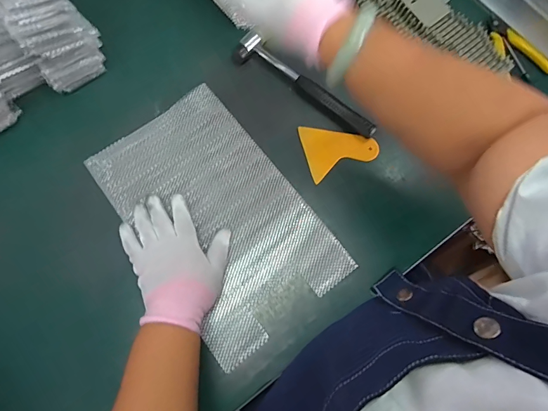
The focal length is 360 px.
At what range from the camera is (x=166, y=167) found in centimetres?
48.5

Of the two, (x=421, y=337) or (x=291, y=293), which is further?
(x=291, y=293)

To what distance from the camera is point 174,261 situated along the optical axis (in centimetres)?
42.6

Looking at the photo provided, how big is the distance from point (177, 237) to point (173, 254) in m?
0.021

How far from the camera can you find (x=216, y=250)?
432 mm

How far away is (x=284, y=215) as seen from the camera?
1.532 feet

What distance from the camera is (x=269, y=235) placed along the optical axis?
46.2 centimetres

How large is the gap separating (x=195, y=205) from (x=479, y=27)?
0.461 m

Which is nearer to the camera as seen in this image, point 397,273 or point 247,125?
point 397,273

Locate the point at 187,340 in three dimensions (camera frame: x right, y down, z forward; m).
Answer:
(-0.089, 0.138, 0.367)

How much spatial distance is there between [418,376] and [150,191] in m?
0.378

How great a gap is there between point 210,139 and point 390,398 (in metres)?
0.381

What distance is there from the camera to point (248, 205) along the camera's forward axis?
0.473 meters

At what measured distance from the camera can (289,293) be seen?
0.440m

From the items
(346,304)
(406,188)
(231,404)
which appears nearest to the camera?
(231,404)

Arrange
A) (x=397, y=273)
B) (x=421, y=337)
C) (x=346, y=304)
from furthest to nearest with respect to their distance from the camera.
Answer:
(x=346, y=304) → (x=397, y=273) → (x=421, y=337)

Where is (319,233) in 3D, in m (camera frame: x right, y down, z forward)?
(0.058, 0.035, 0.454)

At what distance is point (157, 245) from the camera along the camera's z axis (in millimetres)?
437

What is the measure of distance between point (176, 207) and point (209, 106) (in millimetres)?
154

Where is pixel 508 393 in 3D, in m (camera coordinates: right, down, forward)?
(0.120, 0.097, 0.184)

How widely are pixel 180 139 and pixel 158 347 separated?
0.890 feet

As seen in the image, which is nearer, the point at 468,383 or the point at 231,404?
the point at 468,383

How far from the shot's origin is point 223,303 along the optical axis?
17.08 inches
